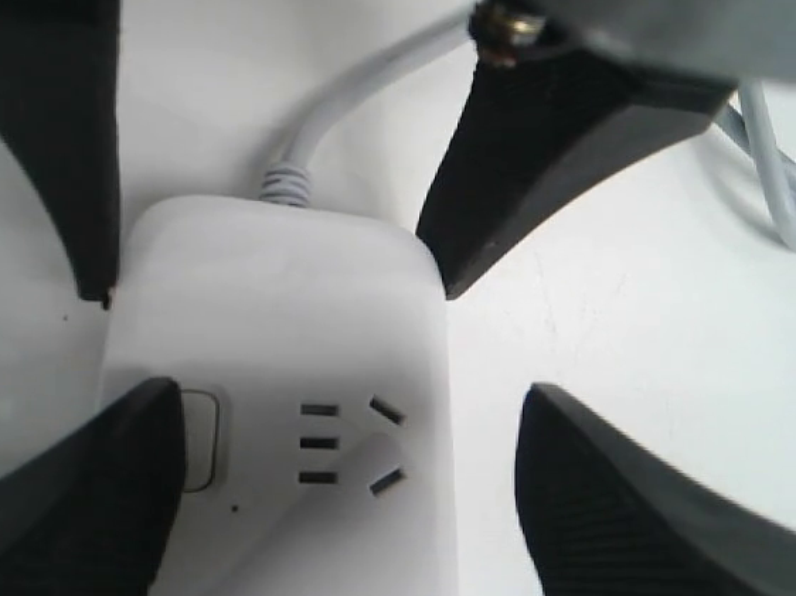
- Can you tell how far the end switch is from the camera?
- Roughly 13.0 cm
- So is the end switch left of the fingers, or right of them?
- Left
